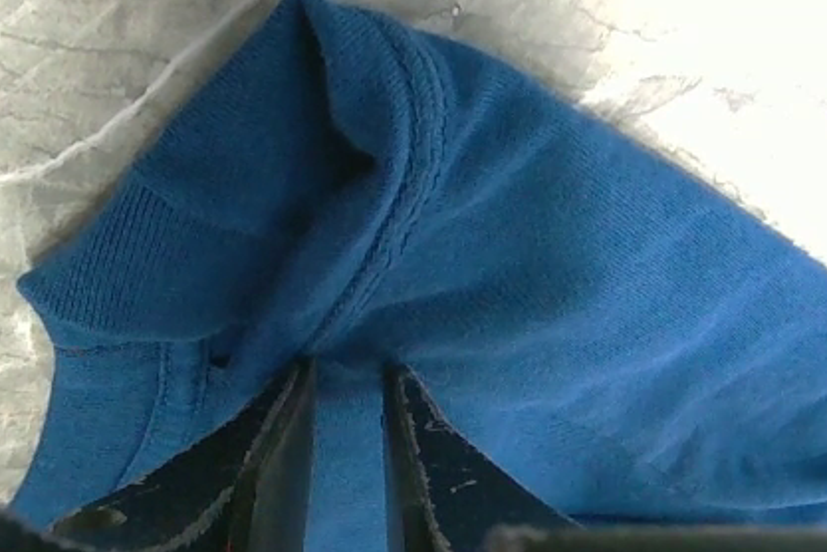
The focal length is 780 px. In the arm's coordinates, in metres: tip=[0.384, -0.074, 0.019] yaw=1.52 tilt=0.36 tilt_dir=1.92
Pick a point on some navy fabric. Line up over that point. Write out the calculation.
Navy fabric: pixel (369, 197)
Going straight down, the gripper lands at: (344, 368)
Error right in the image ≈ 0.004 m
Error up in the image ≈ 0.041 m
Image right, in the arm's axes = (cos(yaw), sin(yaw)) = (cos(1.52), sin(1.52)) = (0.051, 0.999)
Image up, in the arm's axes = (-sin(yaw), cos(yaw)) = (-0.999, 0.051)
Move = error right × image right + error up × image up = 0.004 × (0.051, 0.999) + 0.041 × (-0.999, 0.051) = (-0.041, 0.006) m
New position = tip + move = (0.384, -0.074) + (-0.041, 0.006) = (0.343, -0.068) m
Distance to move = √((-0.041)² + 0.006²) = 0.041 m
Already lined up (within 0.02 m)? 0.041 ≥ 0.02, so no
